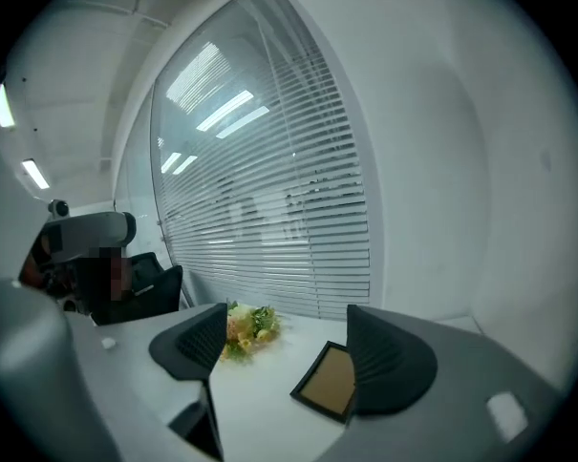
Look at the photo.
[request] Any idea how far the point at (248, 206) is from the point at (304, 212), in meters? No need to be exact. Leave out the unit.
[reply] 0.19
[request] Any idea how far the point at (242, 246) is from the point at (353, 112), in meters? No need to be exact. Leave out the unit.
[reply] 0.53
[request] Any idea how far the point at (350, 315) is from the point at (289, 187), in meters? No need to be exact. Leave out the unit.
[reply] 0.36
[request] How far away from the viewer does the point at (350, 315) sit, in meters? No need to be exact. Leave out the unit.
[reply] 0.08
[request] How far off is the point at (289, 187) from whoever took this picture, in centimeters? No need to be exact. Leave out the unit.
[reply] 39
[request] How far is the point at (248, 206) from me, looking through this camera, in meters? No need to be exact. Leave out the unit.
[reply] 0.46
